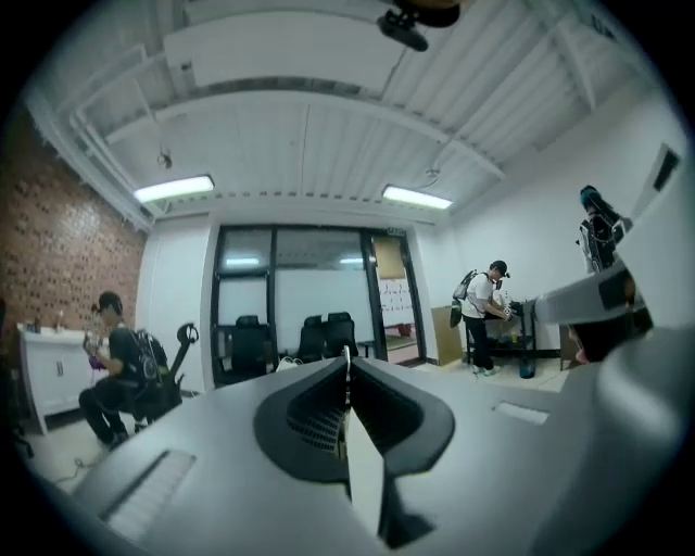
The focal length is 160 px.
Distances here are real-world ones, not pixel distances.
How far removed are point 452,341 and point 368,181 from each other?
3.032m

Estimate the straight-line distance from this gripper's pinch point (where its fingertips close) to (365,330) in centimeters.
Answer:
264.2

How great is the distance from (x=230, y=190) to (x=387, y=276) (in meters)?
2.965

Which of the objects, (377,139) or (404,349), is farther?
(404,349)

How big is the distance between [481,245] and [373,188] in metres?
2.130

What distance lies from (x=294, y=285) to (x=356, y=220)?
5.133 ft

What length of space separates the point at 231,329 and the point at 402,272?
9.825 ft

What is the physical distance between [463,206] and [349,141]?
2.480 m

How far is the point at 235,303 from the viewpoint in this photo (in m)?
2.156

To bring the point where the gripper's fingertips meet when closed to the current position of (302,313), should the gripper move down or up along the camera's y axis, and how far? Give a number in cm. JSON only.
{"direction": "down", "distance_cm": 49.6}

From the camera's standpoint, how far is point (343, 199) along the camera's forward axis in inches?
103.66

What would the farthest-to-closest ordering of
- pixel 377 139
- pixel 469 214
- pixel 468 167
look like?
pixel 469 214 > pixel 468 167 > pixel 377 139

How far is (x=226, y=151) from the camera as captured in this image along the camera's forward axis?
1.374 metres

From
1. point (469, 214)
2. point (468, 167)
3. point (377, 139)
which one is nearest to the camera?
point (377, 139)

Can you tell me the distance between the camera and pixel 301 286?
8.219 feet

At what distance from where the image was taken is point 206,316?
186.5cm

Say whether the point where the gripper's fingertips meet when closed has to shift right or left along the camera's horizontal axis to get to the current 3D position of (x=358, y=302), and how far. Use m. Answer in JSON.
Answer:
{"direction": "right", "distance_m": 0.183}

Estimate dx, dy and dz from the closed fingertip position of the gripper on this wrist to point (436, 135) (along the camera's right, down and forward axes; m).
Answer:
(0.935, -1.570, 1.179)

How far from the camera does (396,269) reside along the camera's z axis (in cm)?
304.3

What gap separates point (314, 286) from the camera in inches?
100.86

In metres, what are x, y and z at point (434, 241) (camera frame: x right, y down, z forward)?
(1.773, -0.724, 3.052)

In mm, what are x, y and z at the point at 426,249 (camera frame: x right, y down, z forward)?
(1513, -539, 2943)

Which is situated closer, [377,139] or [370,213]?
[377,139]

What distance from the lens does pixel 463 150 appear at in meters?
1.437

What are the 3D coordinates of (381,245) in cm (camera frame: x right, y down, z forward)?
(66.2, -60.6, 309.2)

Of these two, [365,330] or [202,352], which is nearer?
[202,352]

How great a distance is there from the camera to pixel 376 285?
9.341ft
